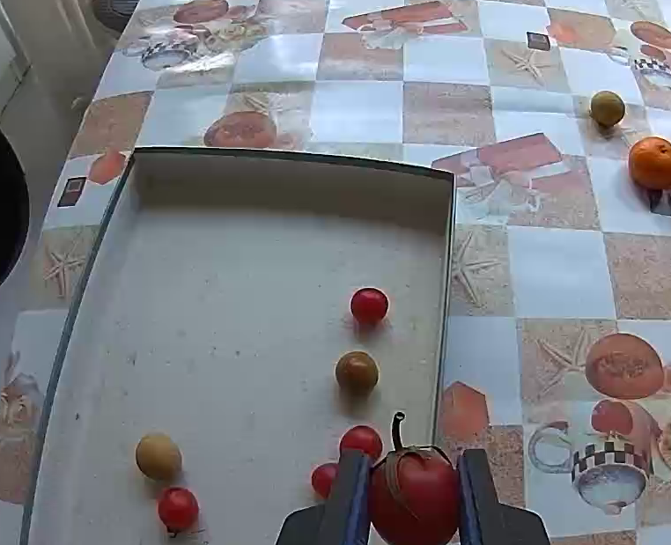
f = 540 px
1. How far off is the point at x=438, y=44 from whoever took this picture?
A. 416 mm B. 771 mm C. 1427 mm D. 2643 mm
A
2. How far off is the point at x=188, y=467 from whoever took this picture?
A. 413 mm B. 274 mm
B
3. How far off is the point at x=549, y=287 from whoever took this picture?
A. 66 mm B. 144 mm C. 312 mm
C
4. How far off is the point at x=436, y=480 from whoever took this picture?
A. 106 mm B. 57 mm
A
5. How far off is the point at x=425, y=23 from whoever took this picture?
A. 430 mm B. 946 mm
A
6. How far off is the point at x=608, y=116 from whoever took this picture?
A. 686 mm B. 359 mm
B
